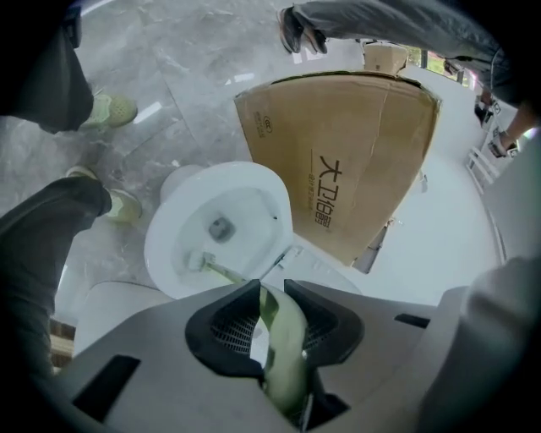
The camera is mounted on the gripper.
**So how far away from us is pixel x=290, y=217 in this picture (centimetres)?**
37.9cm

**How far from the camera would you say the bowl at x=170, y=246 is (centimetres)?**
15.5cm

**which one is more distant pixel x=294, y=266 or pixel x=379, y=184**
Pixel x=294, y=266

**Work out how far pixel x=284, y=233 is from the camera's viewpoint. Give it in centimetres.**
41.0cm

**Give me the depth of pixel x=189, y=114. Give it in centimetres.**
33.9cm

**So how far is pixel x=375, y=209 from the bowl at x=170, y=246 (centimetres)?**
50.7cm

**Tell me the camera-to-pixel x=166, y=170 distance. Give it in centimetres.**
38.0cm

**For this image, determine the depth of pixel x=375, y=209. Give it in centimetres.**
33.0cm

